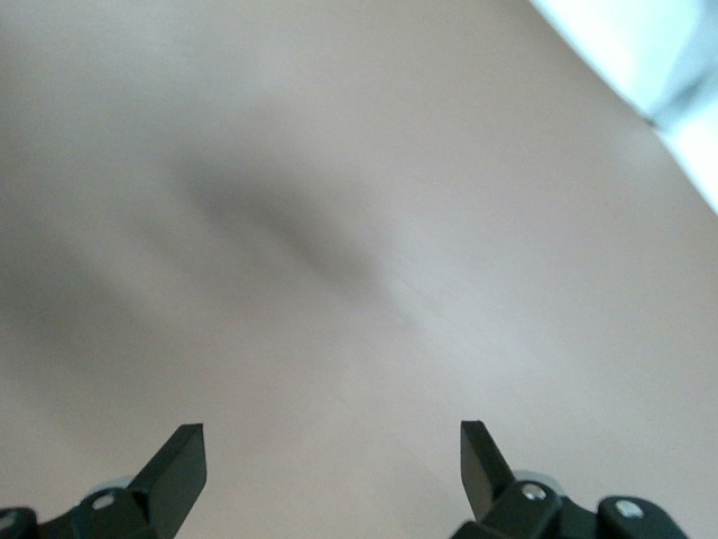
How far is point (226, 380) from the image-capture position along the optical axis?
0.338 m

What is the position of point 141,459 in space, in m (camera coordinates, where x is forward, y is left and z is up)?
(0.343, 0.175, -0.150)

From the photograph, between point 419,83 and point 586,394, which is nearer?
point 419,83

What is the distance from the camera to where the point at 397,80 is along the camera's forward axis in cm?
32.0

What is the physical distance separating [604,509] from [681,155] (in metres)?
0.328

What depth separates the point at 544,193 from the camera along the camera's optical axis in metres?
0.328

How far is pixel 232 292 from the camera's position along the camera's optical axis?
0.332 meters

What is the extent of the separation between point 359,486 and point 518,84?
1.097ft

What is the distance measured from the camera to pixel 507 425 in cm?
34.3

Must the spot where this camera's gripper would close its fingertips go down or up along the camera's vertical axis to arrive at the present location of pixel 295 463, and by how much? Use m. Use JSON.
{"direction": "down", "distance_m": 0.093}

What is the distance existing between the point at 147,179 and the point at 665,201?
0.394 metres

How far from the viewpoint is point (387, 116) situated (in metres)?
0.322

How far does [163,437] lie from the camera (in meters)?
0.342

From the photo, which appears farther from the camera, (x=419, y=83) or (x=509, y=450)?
(x=509, y=450)

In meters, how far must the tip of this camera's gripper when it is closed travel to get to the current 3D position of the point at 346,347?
0.173

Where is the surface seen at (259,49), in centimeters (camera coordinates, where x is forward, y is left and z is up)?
(31.7, 7.5, 16.3)

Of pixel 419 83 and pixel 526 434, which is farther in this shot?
pixel 526 434

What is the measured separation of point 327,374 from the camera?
339 mm

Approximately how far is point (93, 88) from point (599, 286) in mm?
410

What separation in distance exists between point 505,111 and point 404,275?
0.144 metres

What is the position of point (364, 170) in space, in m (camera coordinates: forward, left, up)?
(0.325, -0.002, 0.076)

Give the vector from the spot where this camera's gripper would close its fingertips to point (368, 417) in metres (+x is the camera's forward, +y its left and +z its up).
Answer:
(0.178, -0.016, -0.055)

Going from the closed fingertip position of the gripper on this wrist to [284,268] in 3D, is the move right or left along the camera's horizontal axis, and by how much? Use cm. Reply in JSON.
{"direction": "left", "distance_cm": 4.8}

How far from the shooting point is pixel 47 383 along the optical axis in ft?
1.105

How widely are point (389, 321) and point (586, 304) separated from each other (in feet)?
0.503
